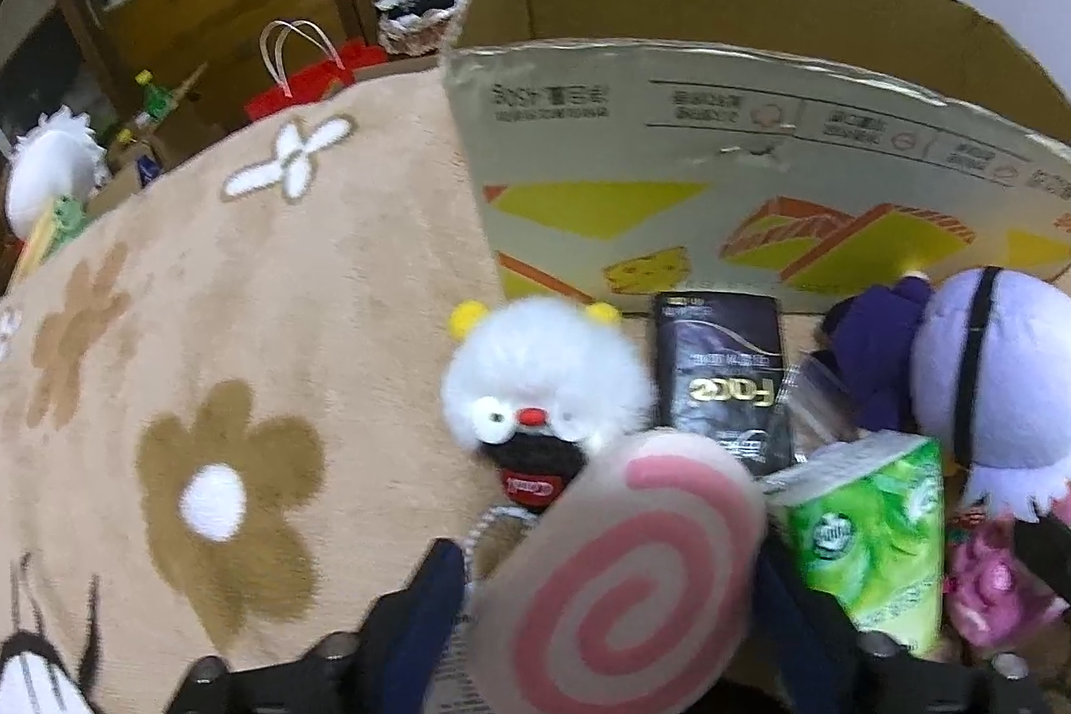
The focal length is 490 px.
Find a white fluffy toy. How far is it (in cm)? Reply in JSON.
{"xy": [547, 377], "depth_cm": 13.1}
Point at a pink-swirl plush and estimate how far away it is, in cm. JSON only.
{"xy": [622, 592], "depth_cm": 10.2}
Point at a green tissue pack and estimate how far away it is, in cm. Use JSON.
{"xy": [873, 536], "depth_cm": 10.6}
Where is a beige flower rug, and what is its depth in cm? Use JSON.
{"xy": [216, 345], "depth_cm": 18.0}
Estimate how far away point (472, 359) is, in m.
0.132
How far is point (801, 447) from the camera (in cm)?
14.9
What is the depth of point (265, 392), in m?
0.171
